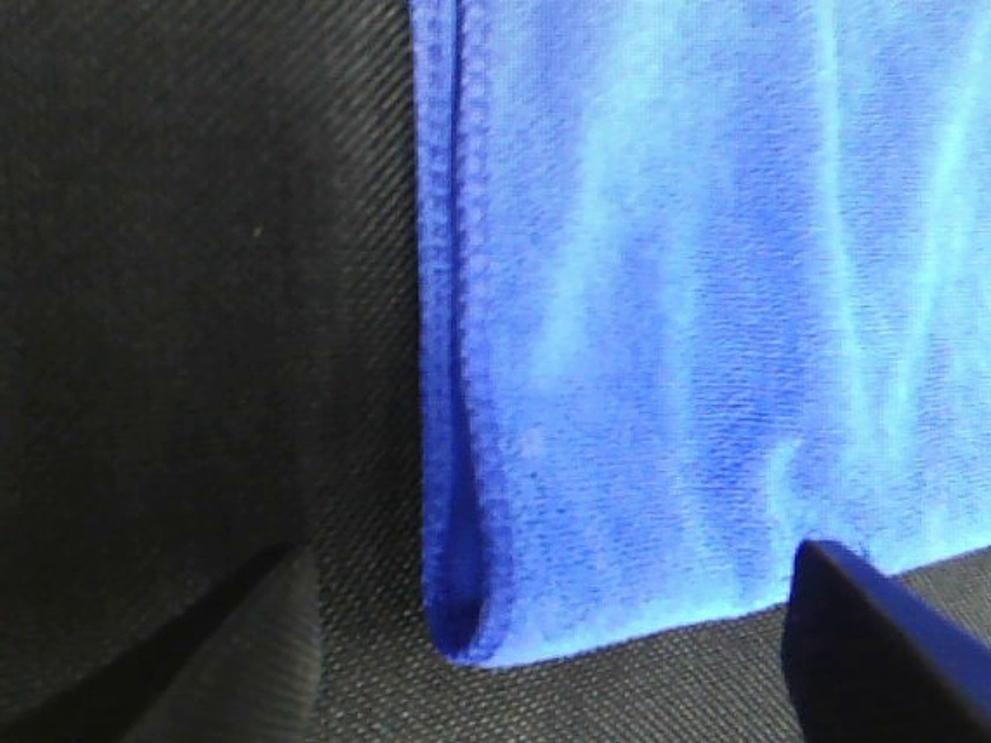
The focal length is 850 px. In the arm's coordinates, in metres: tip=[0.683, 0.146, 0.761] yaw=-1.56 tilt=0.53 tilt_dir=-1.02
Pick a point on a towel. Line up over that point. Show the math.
Towel: at (766, 282)
Going straight down, the gripper lands at: (488, 559)
Error right in the image ≈ 0.066 m
Error up in the image ≈ 0.046 m
Image right, in the arm's axes = (cos(yaw), sin(yaw)) = (cos(-1.56), sin(-1.56)) = (0.011, -1.000)
Image up, in the arm's axes = (-sin(yaw), cos(yaw)) = (1.000, 0.011)
Move = error right × image right + error up × image up = 0.066 × (0.011, -1.000) + 0.046 × (1.000, 0.011) = (0.047, -0.065) m
Goal = tip + move = (0.683, 0.146) + (0.047, -0.065) = (0.730, 0.081) m
Length of the move = √(0.047² + (-0.065)²) = 0.080 m
Lined up already (within 0.02 m)? 0.080 ≥ 0.02, so no
